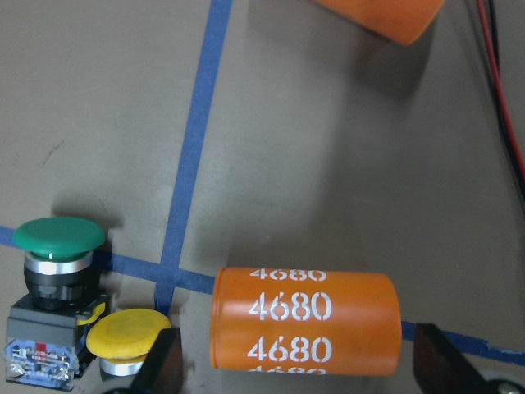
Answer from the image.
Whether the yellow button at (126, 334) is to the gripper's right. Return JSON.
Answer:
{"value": false}
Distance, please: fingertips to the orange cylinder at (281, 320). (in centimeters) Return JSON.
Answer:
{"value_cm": 0.8}
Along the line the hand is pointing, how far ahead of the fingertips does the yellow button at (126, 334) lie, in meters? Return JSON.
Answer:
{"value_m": 0.016}
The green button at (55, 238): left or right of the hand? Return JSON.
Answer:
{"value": "left"}
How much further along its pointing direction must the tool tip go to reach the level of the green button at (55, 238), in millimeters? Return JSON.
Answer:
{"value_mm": 13}
